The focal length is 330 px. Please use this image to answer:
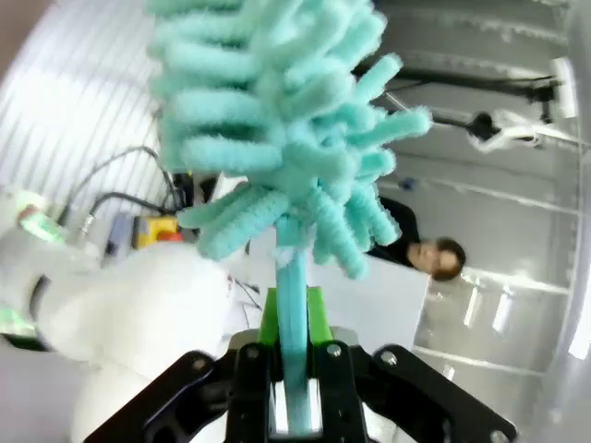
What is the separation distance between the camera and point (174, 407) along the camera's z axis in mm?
87

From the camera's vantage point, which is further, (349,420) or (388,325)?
(388,325)

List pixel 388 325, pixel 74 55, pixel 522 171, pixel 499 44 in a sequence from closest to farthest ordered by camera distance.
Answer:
pixel 74 55 < pixel 388 325 < pixel 522 171 < pixel 499 44

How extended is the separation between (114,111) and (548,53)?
3531 millimetres

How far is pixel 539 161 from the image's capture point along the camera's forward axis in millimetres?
2145

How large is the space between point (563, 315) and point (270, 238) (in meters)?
2.457

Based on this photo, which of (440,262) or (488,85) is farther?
(440,262)

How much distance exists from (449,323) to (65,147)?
244.2cm

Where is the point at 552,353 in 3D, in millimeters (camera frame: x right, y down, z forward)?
(1915, 946, 1851)

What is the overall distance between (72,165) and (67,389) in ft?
1.324

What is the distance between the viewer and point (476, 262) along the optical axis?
219.8 cm

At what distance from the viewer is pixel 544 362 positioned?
73.44 inches

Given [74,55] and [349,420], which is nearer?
[349,420]

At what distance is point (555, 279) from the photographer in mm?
1950

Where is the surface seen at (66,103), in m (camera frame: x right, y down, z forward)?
(-0.384, -0.204, 0.440)

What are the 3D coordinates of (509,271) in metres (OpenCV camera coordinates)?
(1.558, 0.332, 2.099)

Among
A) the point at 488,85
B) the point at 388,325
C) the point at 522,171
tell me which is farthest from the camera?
the point at 522,171

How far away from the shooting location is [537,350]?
1.908 m

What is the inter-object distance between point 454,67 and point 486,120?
6.097ft

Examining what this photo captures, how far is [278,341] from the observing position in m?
0.116

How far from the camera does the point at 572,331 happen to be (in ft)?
5.937

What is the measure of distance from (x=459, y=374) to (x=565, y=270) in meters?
1.130

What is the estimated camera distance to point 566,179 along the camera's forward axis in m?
2.021
